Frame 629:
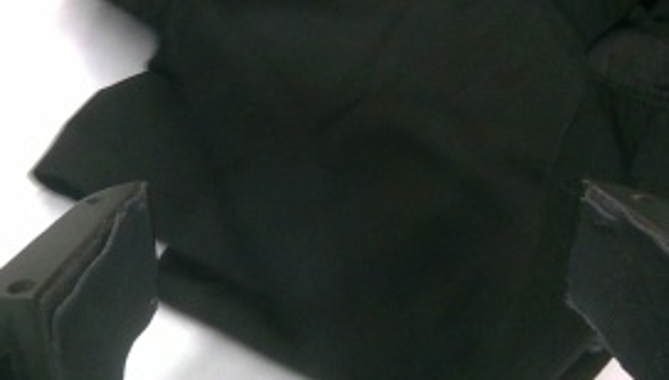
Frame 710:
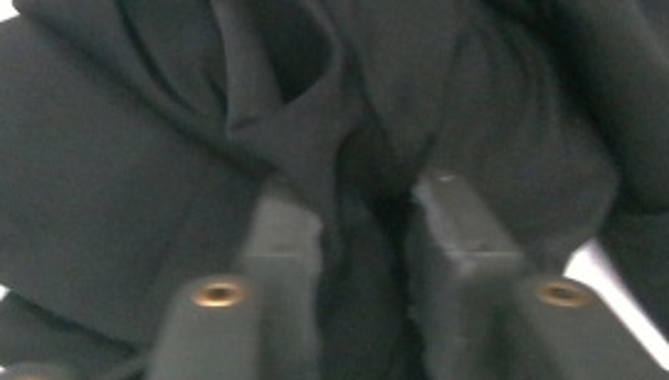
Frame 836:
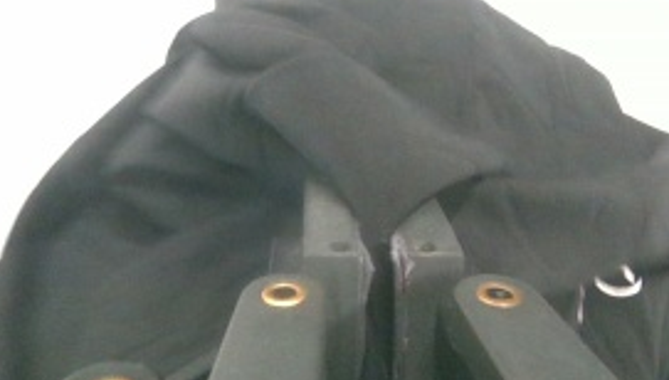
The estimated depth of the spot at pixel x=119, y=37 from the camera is 23 cm.
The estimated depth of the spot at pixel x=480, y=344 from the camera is 6 cm.
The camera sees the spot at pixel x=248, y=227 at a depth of 16 cm.
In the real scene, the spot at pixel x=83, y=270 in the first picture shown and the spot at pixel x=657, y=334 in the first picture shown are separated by 8 cm, point to point.
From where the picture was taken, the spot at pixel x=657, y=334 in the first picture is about 8 cm away.
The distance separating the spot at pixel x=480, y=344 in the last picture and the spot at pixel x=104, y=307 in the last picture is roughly 11 cm.
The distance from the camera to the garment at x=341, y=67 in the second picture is 11 cm.
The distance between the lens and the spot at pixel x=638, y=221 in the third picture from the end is 8 cm.
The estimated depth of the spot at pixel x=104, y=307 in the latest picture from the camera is 14 cm.
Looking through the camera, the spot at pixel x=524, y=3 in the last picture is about 35 cm away.
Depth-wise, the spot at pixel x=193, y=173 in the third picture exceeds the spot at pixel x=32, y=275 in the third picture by 2 cm.
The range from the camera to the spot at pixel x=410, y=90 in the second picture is 12 cm.
